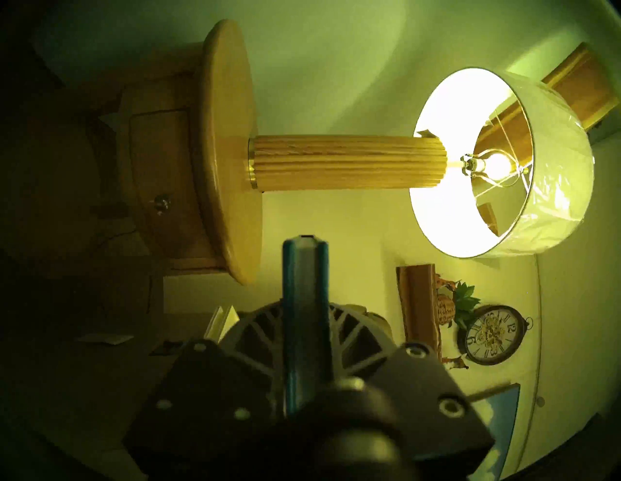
Operator: Which is closer: pixel (153,39), pixel (319,116)?
1. pixel (319,116) 2. pixel (153,39)
Robot: 2.
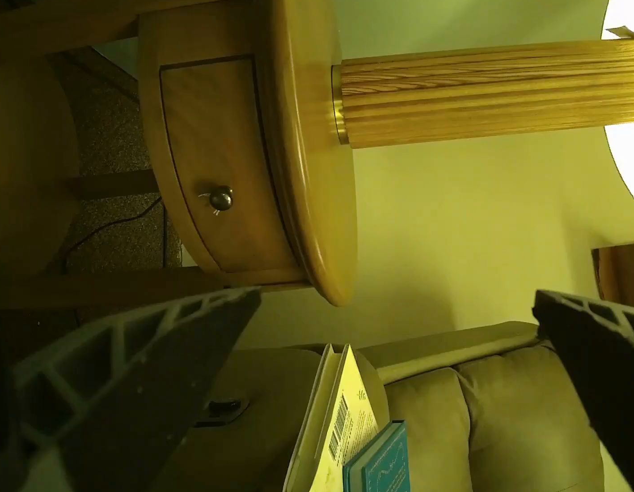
Operator: Which is closer: pixel (523,126), pixel (357,183)?
1. pixel (357,183) 2. pixel (523,126)
Robot: 2.
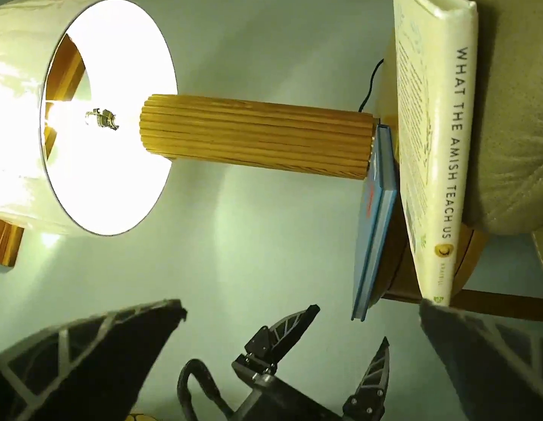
Operator: Which is closer: pixel (467,114), pixel (342,396)?
1. pixel (467,114) 2. pixel (342,396)
Robot: 1.
